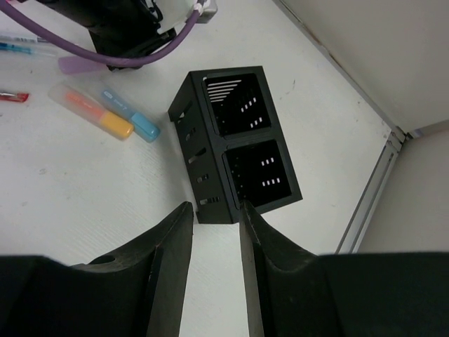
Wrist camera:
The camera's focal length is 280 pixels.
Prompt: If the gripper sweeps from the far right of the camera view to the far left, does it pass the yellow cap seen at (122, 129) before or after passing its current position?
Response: after

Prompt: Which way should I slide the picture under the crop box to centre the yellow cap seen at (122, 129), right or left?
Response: right

